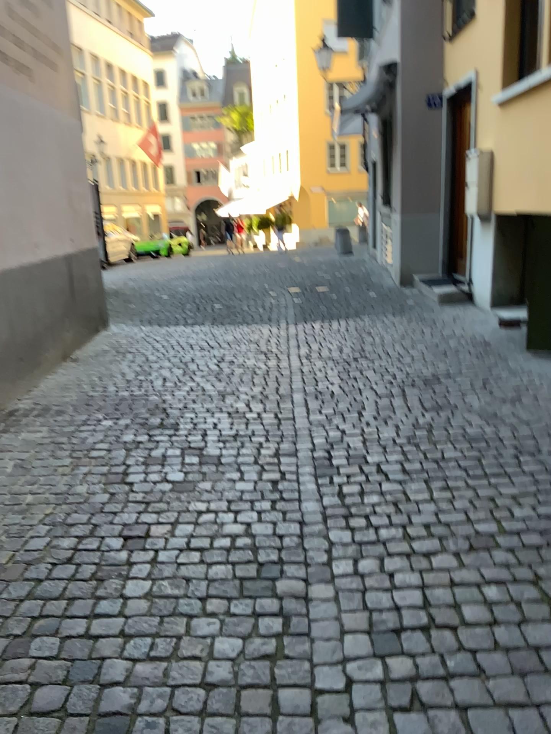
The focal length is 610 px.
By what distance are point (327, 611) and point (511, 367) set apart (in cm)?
276

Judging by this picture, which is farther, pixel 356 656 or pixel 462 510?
pixel 462 510

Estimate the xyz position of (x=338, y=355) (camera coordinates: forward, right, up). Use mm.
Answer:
(4859, 514, 27)

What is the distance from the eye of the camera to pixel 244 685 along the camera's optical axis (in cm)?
166

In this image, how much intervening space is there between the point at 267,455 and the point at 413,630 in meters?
1.42

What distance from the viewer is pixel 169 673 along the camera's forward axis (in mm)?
1708

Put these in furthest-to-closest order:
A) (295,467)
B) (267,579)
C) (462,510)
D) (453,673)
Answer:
(295,467) > (462,510) > (267,579) > (453,673)

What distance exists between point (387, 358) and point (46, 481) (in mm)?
2692

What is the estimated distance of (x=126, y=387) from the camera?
4316 mm

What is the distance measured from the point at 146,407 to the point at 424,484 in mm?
1935

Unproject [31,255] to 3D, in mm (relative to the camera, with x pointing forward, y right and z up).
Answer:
(4781, -1906, 815)

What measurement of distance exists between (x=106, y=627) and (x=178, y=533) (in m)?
0.56

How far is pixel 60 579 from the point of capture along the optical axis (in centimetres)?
215

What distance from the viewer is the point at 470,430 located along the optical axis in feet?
10.5

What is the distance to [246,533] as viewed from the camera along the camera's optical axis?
7.90 ft

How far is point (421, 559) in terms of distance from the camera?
2.15 m

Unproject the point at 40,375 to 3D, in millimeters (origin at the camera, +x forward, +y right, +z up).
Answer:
(4727, -1818, -130)

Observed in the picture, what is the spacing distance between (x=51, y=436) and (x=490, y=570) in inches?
97.4

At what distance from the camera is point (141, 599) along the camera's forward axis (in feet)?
6.68

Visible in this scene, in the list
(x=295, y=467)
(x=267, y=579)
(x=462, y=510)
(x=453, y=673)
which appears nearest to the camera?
(x=453, y=673)

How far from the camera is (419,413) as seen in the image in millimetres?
3506

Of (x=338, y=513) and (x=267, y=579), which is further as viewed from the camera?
(x=338, y=513)
